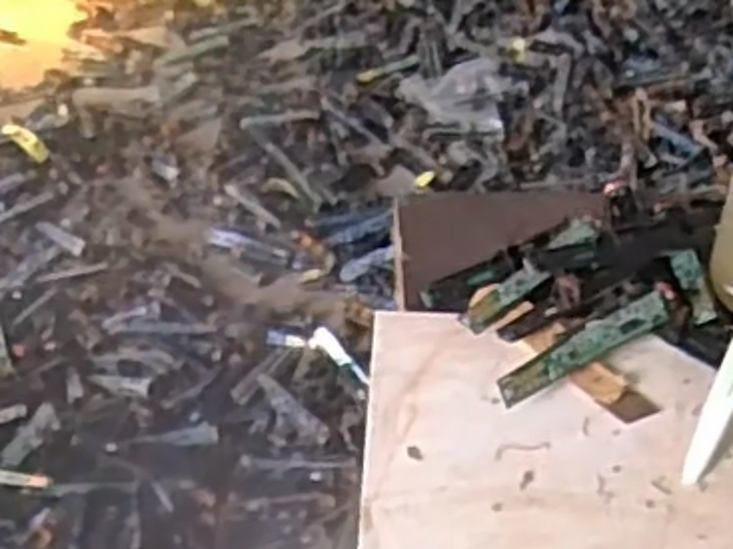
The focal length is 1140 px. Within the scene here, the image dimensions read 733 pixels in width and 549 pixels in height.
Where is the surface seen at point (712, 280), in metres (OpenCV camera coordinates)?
(0.180, 0.003, 0.584)

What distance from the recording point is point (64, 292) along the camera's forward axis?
1.16 meters

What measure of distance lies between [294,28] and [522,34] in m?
0.31

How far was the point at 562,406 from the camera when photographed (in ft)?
1.70

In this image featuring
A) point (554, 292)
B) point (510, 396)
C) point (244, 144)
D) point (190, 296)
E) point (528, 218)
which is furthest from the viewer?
point (244, 144)

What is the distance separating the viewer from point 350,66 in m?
1.50

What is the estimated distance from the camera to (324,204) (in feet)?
4.17

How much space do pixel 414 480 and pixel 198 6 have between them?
1224 millimetres

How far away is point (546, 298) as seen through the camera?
556 mm

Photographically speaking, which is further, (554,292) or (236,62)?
(236,62)

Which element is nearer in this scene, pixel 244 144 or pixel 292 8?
pixel 244 144

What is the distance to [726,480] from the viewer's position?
49.1 centimetres

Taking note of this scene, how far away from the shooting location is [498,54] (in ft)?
4.88

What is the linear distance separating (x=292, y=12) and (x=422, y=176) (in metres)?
0.41

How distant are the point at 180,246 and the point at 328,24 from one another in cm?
46.0

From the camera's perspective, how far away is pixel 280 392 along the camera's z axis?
1.07 metres

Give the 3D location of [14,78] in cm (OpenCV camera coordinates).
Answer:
(-44.5, -24.8, 146.3)

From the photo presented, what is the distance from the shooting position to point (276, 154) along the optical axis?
1336mm

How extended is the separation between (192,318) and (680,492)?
73.5cm

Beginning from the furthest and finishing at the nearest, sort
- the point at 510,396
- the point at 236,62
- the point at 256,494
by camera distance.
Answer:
the point at 236,62 → the point at 256,494 → the point at 510,396

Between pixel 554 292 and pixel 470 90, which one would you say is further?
pixel 470 90

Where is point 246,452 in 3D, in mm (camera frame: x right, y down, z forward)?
(-108, 160, 1027)

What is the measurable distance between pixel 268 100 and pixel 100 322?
42.0cm
